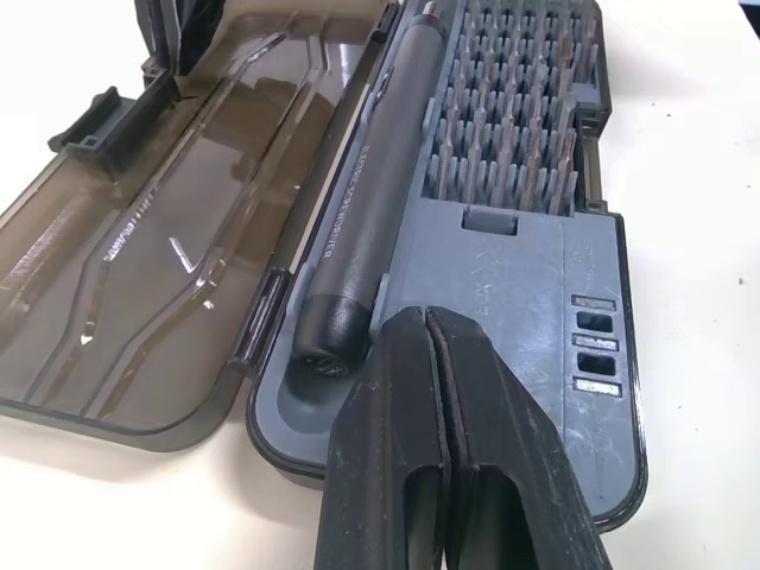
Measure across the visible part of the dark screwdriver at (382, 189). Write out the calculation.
Real span ~ 1.6 cm
Endpoints: (350, 180), (407, 196)
Span in the image = sqrt((407 - 350)**2 + (196 - 180)**2) = 59 px
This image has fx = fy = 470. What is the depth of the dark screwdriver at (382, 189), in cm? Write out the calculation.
Distance from the camera = focal length * real span / span in the image = 470 * 1.6 / 59 = 12.7 cm
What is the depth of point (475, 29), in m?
0.180
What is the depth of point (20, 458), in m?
0.109
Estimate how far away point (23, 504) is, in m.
0.104
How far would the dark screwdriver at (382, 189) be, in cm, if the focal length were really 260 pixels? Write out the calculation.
Distance from the camera = focal length * real span / span in the image = 260 * 1.6 / 59 = 7.1 cm
